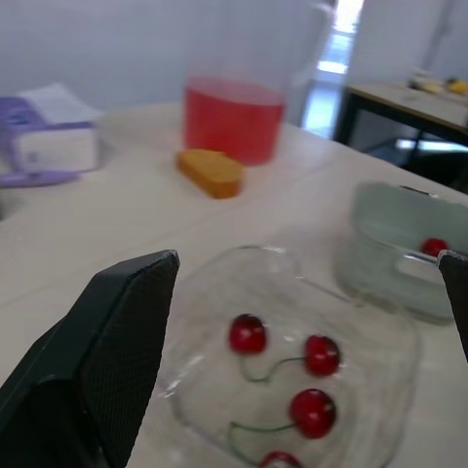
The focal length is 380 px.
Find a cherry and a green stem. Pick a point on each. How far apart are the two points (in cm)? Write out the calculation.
Cherry: pixel (311, 409), depth: about 25.1 cm
Green stem: pixel (247, 375), depth: about 28.7 cm
Offset across the image: about 4.6 cm
Depth offset = 28.7 - 25.1 = 3.6 cm
Total distance = sqrt(offset across the image^2 + depth offset^2) = sqrt(4.6^2 + 3.6^2) = 5.8 cm
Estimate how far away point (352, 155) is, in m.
0.782
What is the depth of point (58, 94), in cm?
51.8
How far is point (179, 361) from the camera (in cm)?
28.3
